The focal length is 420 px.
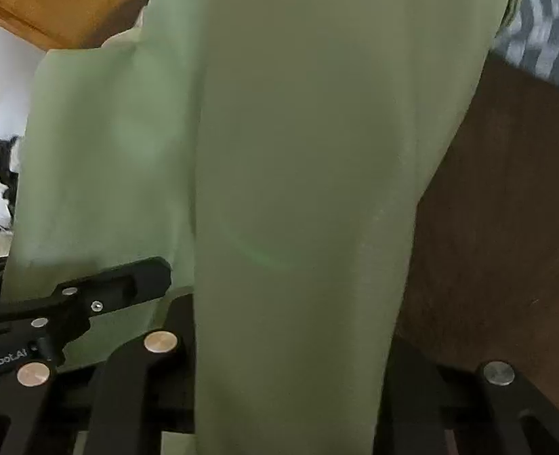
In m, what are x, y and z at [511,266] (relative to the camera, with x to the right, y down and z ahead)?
(0.119, 0.024, 0.193)

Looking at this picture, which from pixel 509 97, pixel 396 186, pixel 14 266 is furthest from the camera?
pixel 509 97

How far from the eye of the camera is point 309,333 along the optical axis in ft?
0.225

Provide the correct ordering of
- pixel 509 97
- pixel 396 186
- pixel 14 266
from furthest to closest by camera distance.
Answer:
pixel 509 97 → pixel 14 266 → pixel 396 186

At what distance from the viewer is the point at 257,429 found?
0.224 feet

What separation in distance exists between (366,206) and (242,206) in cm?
2.3

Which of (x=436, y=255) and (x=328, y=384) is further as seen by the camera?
(x=436, y=255)

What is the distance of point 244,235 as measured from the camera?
2.97 inches

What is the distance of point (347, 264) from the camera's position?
0.068 meters

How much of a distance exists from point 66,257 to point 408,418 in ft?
0.497

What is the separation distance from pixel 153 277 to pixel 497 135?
188 millimetres

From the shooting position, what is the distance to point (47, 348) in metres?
0.123

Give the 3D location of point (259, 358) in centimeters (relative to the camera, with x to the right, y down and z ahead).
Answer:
(-0.3, 2.3, 7.1)

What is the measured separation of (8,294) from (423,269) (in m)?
0.210

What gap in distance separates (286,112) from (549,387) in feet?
0.649

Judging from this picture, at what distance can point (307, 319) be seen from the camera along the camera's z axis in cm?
6.9

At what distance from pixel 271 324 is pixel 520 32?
0.207 m

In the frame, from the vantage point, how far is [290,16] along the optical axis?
0.237ft

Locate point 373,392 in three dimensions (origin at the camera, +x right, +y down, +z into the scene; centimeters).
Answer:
(1.6, 2.9, 6.8)

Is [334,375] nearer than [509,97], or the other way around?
[334,375]

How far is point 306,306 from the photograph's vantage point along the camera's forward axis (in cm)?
6.9

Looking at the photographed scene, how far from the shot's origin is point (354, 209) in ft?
0.220

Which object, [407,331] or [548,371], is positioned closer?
[548,371]
